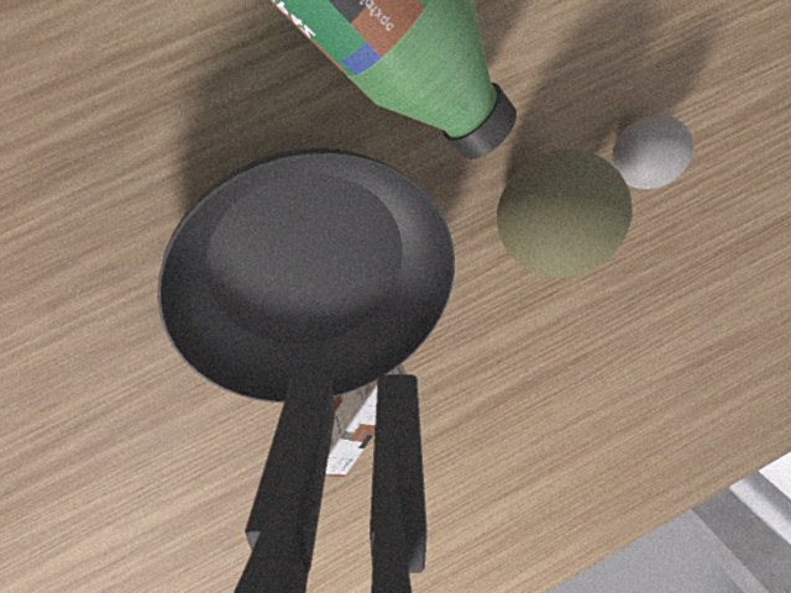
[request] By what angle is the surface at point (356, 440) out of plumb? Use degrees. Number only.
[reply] 90
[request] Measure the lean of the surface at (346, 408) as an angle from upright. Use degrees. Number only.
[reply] 0
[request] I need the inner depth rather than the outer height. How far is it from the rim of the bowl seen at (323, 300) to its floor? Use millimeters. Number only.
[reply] 30
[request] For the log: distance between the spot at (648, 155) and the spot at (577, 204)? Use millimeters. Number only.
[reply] 70
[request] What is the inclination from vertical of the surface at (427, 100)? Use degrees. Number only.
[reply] 49
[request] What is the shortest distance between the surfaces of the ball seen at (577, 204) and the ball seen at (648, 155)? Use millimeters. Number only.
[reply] 18
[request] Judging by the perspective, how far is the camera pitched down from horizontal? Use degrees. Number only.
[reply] 49
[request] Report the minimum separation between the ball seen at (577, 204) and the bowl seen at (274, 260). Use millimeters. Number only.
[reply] 31
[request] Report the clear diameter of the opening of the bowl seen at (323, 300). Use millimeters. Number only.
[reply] 136
